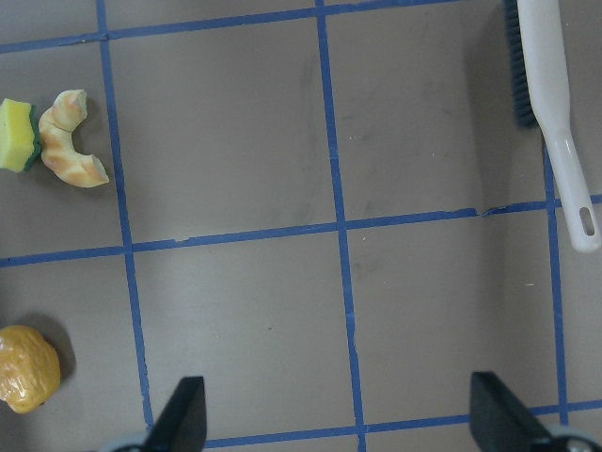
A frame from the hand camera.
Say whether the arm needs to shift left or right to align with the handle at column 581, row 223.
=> right
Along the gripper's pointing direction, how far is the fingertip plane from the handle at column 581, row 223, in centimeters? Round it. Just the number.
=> 26
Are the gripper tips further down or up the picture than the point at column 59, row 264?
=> down
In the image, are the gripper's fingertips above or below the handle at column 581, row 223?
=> below
